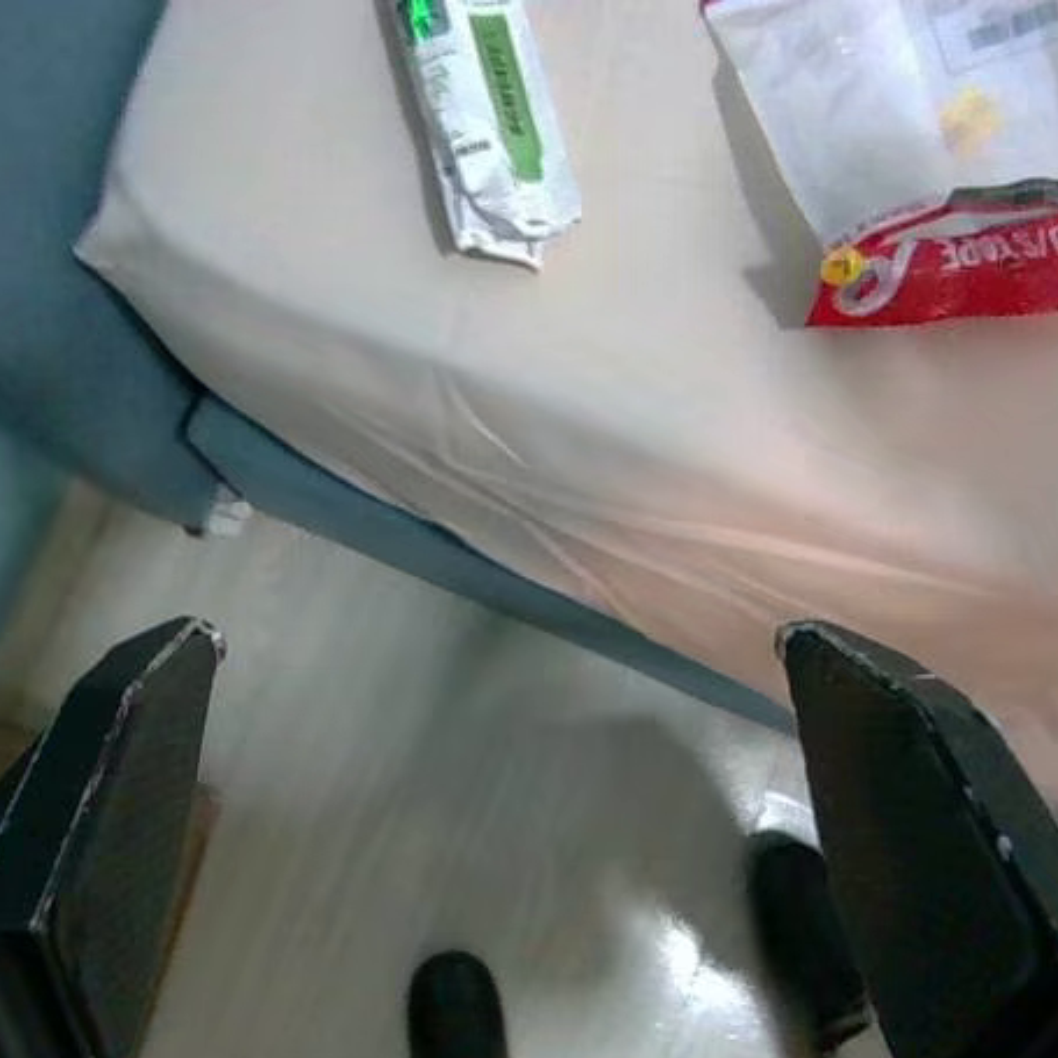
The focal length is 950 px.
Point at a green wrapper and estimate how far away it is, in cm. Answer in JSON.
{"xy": [480, 105], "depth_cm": 36.3}
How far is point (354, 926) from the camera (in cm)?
69.0
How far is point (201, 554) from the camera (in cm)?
75.5
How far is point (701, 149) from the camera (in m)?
0.361
